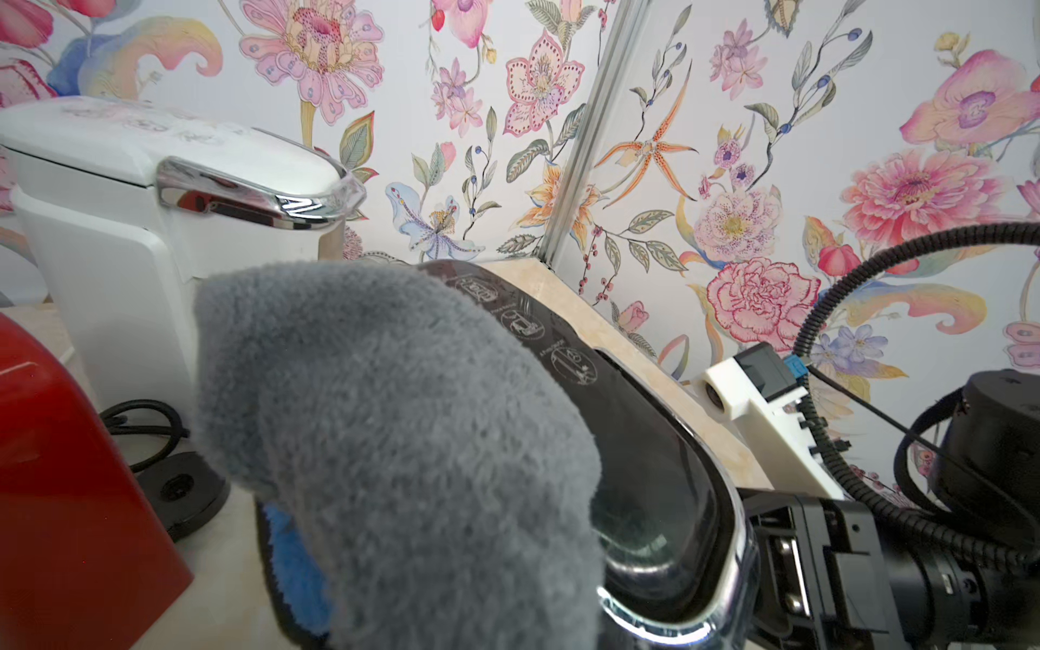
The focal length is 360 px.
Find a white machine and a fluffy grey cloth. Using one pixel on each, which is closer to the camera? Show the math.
White machine: at (157, 199), depth ~ 22.2 cm
Fluffy grey cloth: at (460, 513), depth ~ 4.7 cm
Comparison: 4.7 < 22.2
Closer to the camera: fluffy grey cloth
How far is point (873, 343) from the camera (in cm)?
46.8
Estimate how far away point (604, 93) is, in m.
0.692
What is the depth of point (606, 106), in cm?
70.3
